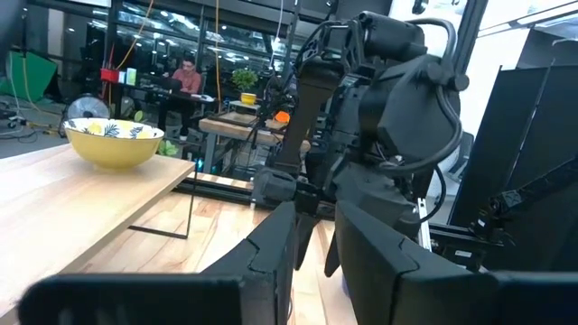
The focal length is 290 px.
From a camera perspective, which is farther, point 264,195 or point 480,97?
point 480,97

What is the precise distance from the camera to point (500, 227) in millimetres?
819

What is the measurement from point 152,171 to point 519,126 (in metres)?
2.814

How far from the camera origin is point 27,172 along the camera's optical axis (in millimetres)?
340

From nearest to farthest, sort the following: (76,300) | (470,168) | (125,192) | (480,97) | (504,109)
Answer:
(76,300), (125,192), (504,109), (470,168), (480,97)

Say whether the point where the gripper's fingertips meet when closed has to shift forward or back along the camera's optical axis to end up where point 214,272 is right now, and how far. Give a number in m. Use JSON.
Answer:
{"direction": "back", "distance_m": 0.052}

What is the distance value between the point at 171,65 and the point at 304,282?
3970 mm

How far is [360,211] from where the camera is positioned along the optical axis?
9.5 cm

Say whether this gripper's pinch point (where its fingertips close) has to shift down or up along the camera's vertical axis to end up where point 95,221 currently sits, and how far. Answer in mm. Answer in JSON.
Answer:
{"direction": "down", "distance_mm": 34}

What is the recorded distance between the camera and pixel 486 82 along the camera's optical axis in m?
3.636

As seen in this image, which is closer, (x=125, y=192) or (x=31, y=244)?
(x=31, y=244)

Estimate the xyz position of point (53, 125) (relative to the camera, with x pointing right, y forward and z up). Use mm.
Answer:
(-2917, 3559, 485)

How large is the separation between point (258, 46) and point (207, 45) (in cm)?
66.7

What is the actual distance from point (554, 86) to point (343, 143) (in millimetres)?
2662

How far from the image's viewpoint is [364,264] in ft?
0.253

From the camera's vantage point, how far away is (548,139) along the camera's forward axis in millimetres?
2066

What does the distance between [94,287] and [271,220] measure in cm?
5.5

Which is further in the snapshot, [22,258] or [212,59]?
[212,59]

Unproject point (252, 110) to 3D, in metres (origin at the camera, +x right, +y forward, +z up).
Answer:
(-0.354, 2.700, 0.505)

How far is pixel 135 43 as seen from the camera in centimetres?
374.6

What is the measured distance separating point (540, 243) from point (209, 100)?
3.561 metres

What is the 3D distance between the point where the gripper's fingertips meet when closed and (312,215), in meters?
0.195

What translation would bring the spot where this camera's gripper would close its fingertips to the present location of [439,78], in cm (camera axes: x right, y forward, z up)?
(10.5, 11.6, 8.7)

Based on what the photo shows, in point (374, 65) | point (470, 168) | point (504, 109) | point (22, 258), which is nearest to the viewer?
point (22, 258)

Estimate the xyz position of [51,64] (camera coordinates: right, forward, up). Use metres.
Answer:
(-3.131, 3.777, 1.317)

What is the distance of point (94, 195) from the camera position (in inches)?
12.68

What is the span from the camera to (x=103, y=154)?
1.191ft
